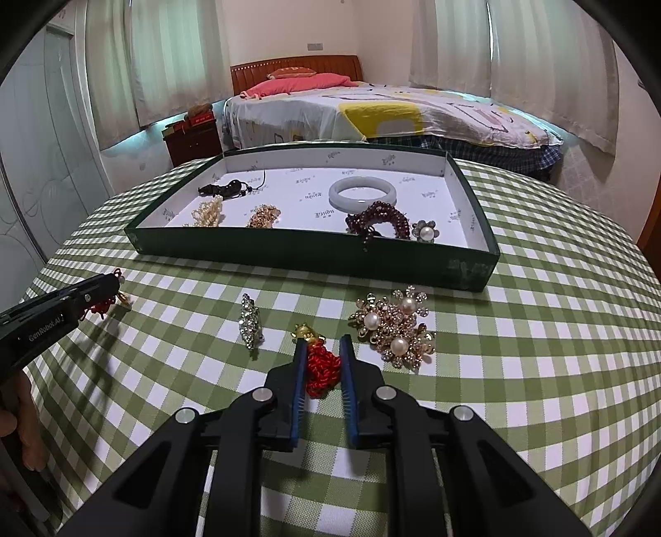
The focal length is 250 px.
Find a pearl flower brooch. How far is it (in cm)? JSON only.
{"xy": [393, 326], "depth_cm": 12.4}
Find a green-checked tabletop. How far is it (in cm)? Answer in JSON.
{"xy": [537, 331], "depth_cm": 11.9}
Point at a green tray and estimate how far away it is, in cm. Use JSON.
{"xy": [314, 254], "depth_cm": 16.1}
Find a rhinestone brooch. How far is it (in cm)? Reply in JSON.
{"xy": [250, 322], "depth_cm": 13.8}
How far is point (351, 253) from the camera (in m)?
0.15
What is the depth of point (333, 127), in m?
0.45
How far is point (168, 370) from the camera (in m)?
0.13
